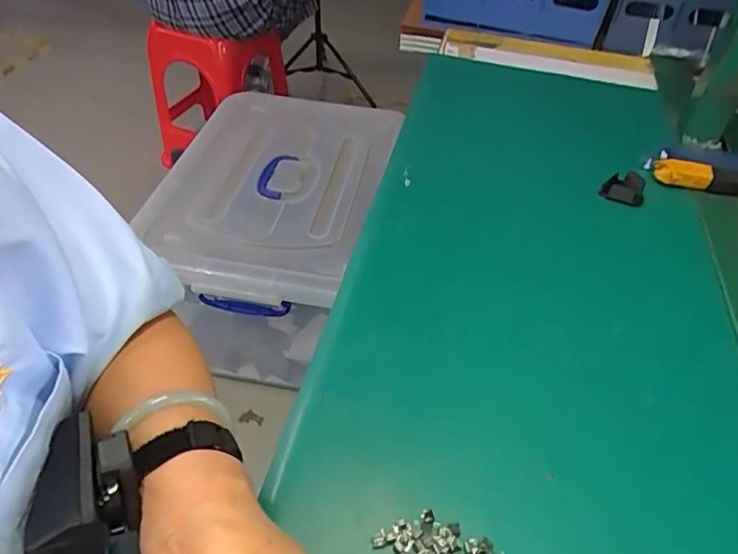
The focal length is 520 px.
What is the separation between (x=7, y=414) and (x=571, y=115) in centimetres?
81.3

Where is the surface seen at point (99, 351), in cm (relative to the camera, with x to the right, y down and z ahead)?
(-15.7, 4.3, 30.2)

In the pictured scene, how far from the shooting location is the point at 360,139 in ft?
3.953

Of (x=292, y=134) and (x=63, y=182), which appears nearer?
(x=63, y=182)

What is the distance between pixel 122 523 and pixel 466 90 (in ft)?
2.424

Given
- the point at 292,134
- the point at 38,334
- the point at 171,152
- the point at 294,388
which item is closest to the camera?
the point at 38,334

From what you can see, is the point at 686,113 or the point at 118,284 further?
the point at 686,113

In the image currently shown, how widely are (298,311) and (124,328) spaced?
0.765 meters

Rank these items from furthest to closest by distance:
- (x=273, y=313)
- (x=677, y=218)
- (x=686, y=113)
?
(x=273, y=313)
(x=686, y=113)
(x=677, y=218)

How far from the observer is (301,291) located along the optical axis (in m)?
0.876

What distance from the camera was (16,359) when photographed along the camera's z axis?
236 mm

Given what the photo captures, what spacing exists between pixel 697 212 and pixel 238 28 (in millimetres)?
1264

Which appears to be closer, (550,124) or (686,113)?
(686,113)

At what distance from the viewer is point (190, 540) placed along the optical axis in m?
0.212

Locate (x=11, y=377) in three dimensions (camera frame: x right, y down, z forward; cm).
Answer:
(-16.3, 4.6, 23.7)

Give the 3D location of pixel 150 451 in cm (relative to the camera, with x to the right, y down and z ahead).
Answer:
(-10.8, 8.6, 25.5)

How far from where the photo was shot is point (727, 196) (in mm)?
511

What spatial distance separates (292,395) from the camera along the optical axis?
1170 millimetres

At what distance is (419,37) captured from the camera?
808mm

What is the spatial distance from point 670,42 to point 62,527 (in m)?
0.899

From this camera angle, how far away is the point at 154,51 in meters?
1.543

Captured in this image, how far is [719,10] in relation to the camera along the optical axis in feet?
2.402

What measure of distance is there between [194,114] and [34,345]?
2.022 metres
